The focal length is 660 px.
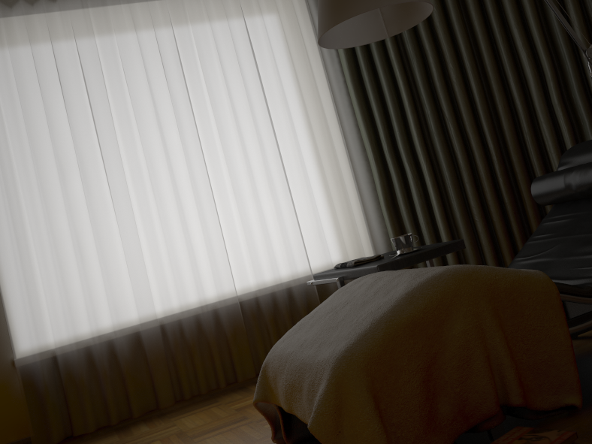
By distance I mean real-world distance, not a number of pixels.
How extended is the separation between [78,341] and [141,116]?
4.00 feet

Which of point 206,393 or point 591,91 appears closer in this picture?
point 591,91

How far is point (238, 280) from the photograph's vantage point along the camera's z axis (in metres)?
3.69

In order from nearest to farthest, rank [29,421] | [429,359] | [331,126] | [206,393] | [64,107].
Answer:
[429,359]
[29,421]
[64,107]
[206,393]
[331,126]

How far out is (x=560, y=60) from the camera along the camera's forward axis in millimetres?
3549

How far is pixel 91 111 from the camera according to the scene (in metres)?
3.48

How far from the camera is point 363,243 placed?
13.1 ft

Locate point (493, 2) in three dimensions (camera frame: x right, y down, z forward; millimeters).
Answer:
(1092, -1210, 3630)

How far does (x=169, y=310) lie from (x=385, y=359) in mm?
1868

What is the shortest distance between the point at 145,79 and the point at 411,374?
2396mm

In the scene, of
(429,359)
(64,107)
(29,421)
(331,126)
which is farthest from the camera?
(331,126)

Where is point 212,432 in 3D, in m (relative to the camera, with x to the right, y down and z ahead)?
(-0.36, 0.90, 2.88)

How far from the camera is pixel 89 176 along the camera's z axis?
3440mm

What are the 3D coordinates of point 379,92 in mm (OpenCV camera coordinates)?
(492, -770, 3911)

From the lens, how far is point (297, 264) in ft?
12.5

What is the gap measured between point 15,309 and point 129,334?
22.6 inches

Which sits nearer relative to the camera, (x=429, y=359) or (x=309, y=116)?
(x=429, y=359)

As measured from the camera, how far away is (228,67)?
12.5 ft

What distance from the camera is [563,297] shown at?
2156 millimetres

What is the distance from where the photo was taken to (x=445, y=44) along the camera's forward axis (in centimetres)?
372

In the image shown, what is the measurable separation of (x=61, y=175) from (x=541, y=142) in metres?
2.59

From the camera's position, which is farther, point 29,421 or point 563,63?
point 563,63

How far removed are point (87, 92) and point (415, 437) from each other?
2.50 m
